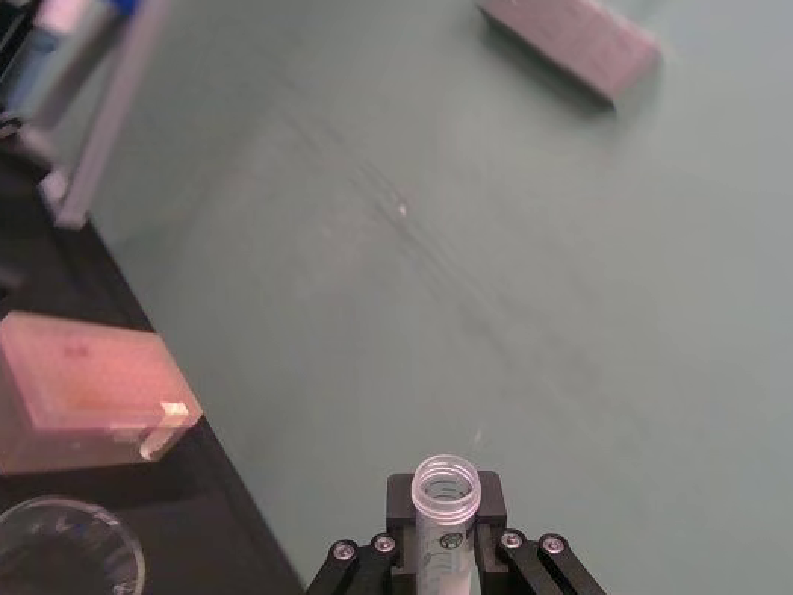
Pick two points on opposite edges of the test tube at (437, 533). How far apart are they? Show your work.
True size ≈ 1.3 cm
Edges: (418, 533), (472, 533)
Size in pixels = 472 - 418 = 54 px
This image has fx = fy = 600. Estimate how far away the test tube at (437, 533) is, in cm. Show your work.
Depth = focal length · true size / size in pixels = 600 · 1.3 / 54 = 14.4 cm
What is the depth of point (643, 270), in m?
0.706
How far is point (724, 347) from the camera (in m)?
0.654
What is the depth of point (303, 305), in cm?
90.5
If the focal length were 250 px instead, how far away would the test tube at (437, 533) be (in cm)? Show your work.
Depth = focal length · true size / size in pixels = 250 · 1.3 / 54 = 6.0 cm
